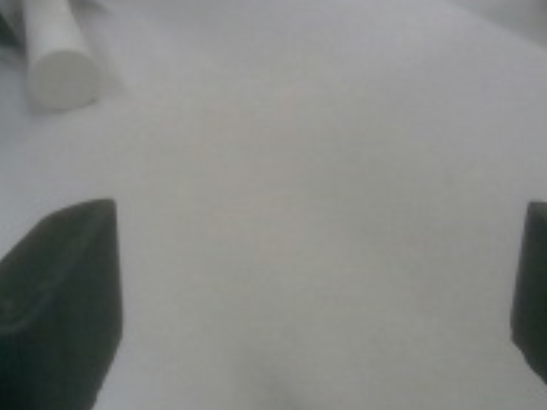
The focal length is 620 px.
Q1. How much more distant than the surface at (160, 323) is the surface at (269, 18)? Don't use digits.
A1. Ten centimetres.

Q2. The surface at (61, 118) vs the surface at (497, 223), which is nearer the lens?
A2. The surface at (497, 223).

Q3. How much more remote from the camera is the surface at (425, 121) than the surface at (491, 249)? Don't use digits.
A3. Four centimetres.

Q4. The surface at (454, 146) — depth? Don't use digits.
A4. Twenty-two centimetres.

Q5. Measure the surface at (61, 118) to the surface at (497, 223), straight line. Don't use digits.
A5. Sixteen centimetres.

